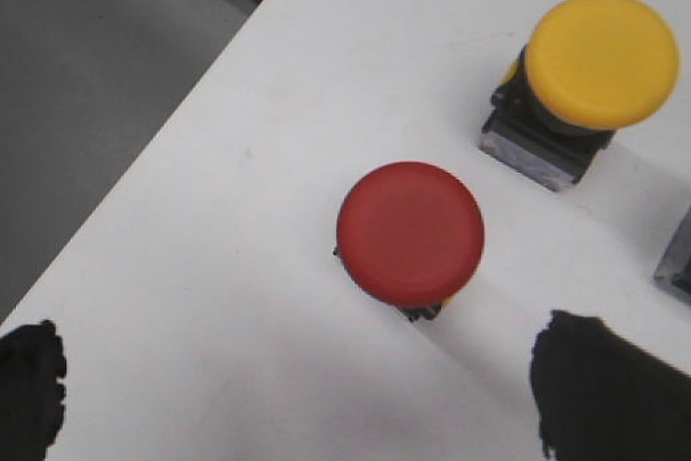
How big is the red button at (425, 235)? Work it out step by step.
True size ≈ 3.8 cm
Endpoints: (336, 235), (483, 235)
Size in pixels = 483 − 336 = 147 px
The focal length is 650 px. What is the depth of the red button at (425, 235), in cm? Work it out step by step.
Distance from the camera = focal length × true size ÷ size in pixels = 650 × 3.8 ÷ 147 = 16.8 cm
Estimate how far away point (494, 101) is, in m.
0.210
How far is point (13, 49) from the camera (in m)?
1.137
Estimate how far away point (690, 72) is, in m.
0.245
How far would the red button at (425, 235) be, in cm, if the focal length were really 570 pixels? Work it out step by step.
Distance from the camera = focal length × true size ÷ size in pixels = 570 × 3.8 ÷ 147 = 14.7 cm
